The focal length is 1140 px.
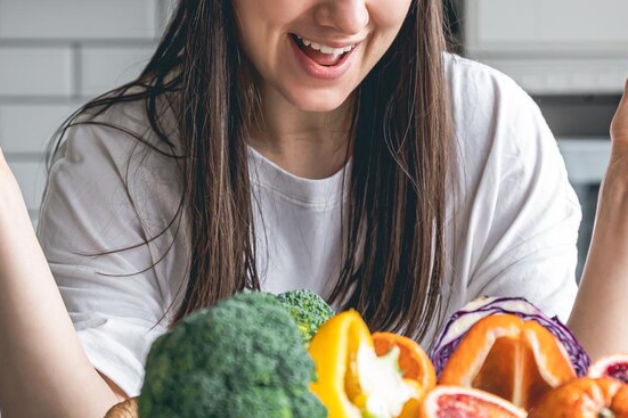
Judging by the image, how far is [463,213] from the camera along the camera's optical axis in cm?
121

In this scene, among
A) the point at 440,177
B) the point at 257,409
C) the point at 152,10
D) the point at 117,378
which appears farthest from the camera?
the point at 152,10

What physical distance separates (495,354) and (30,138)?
1.76 metres

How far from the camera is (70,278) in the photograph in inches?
43.6

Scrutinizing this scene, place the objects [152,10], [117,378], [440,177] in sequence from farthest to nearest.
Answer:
[152,10]
[440,177]
[117,378]

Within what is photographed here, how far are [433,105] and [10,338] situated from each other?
510mm

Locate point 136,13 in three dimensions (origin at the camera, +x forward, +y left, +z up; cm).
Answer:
(224, 35, 39)

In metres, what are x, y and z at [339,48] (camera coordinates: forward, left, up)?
(1.06, -0.02, 0.15)

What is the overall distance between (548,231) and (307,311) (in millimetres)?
546

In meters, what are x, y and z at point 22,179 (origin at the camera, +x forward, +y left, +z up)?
(2.23, 0.57, 0.06)

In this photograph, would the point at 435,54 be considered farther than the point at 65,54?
No

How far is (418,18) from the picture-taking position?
116cm

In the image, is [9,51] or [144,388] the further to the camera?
[9,51]

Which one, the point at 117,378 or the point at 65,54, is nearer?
the point at 117,378

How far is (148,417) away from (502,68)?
61.8 inches

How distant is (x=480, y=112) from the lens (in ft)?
4.07

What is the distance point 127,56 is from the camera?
224 cm

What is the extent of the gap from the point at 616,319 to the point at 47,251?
1.81 feet

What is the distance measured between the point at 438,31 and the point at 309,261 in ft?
0.92

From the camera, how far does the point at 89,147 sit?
117cm

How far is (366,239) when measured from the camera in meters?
1.20

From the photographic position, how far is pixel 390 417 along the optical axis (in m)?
0.58

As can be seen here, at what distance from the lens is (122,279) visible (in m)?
1.11
